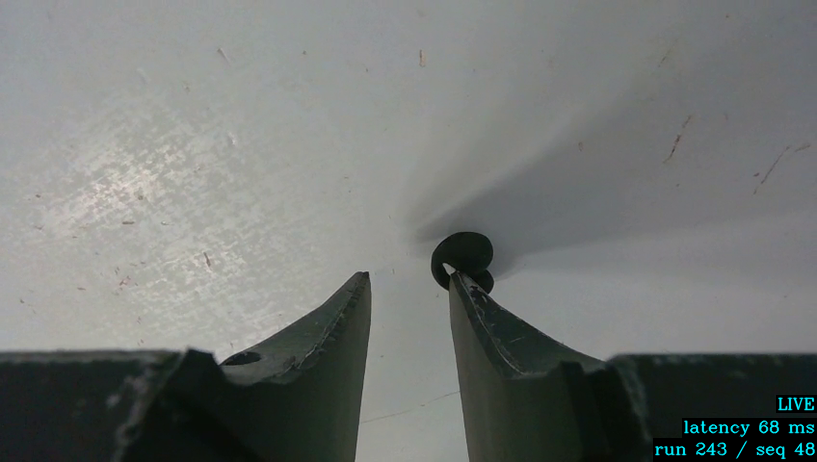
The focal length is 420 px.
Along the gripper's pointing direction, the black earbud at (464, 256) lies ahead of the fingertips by 0.9 centimeters.
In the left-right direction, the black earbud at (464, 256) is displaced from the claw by 2.0 centimeters to the right.
